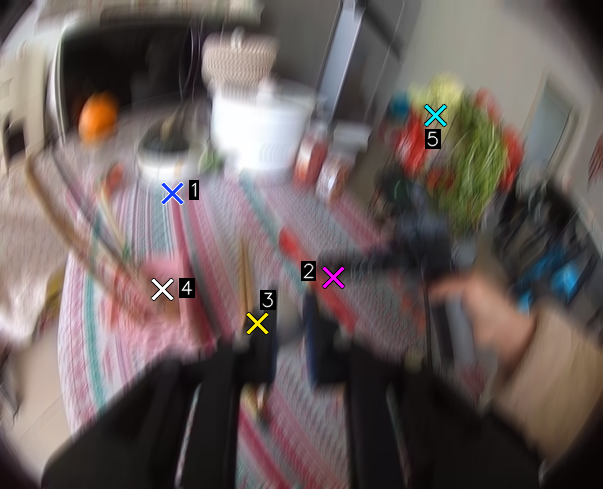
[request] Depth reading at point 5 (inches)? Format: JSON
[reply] {"value_in": 14.9}
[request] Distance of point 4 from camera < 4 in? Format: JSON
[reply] {"value": false}
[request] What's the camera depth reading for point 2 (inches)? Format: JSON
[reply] {"value_in": 8.3}
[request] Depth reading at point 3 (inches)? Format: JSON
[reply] {"value_in": 3.6}
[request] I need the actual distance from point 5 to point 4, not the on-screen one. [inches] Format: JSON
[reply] {"value_in": 22.5}
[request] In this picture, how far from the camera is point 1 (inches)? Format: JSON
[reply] {"value_in": 15.9}
